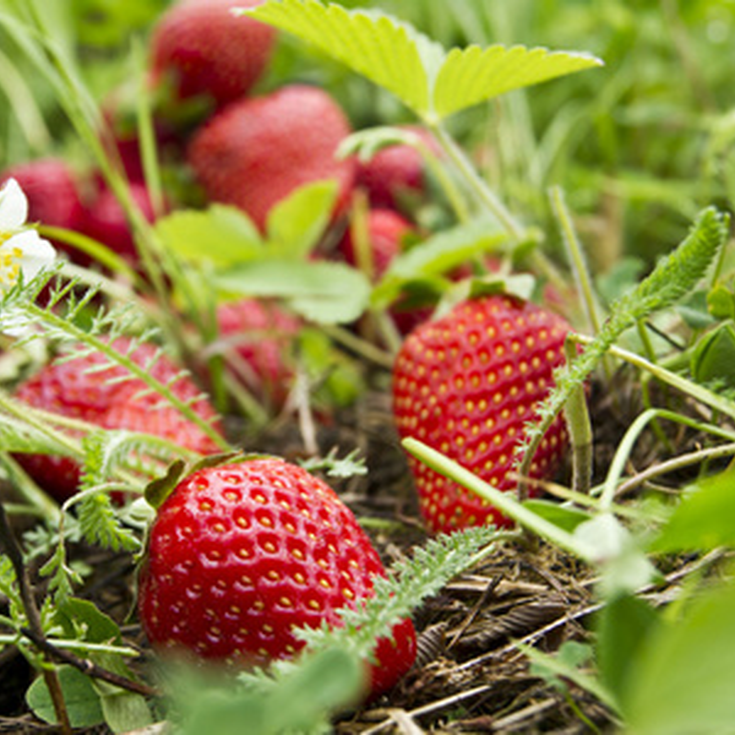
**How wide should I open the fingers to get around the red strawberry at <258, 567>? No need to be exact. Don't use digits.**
Three centimetres.

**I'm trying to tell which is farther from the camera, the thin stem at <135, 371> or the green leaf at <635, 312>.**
The thin stem.

